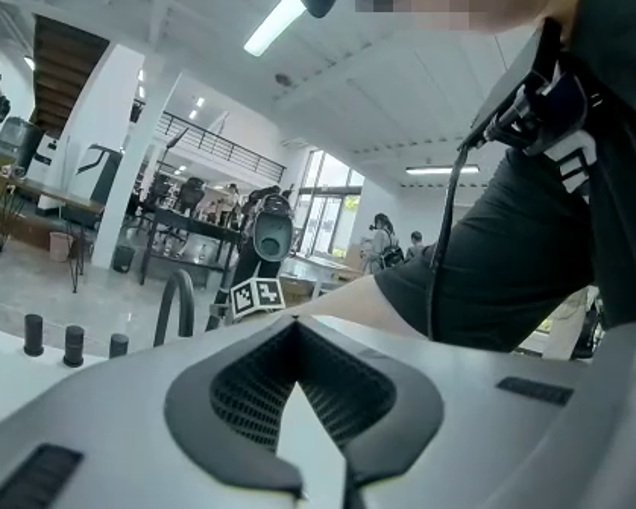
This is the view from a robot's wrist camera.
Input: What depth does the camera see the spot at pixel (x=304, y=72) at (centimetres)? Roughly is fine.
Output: 218 cm
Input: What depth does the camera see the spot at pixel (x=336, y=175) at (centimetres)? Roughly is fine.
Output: 518 cm
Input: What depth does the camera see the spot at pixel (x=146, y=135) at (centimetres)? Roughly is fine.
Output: 199 cm
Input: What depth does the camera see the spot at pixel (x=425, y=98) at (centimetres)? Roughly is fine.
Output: 215 cm
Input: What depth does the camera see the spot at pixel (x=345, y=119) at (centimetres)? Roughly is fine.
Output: 307 cm
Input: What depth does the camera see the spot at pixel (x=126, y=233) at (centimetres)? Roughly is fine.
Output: 238 cm
